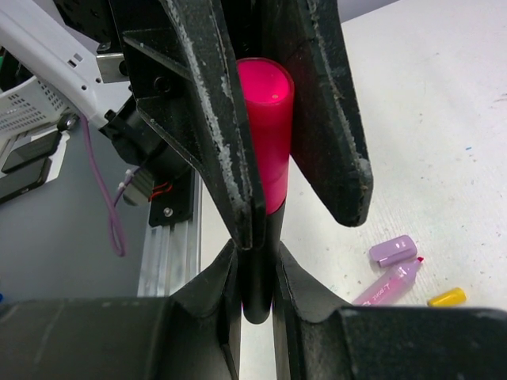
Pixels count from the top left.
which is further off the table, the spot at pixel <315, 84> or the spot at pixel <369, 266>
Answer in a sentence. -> The spot at pixel <315, 84> is higher.
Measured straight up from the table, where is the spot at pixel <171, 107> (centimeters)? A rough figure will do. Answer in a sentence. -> Its height is 28cm.
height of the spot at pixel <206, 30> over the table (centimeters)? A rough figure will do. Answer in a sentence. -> Its height is 31cm.
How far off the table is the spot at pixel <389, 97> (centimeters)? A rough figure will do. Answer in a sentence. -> It's 0cm up.
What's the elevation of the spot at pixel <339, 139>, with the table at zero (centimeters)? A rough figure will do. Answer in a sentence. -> It's 29cm up.
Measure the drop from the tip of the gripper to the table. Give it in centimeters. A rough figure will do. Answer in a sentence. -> The tips are 21cm up.
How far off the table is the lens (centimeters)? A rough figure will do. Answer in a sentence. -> It's 33cm up.
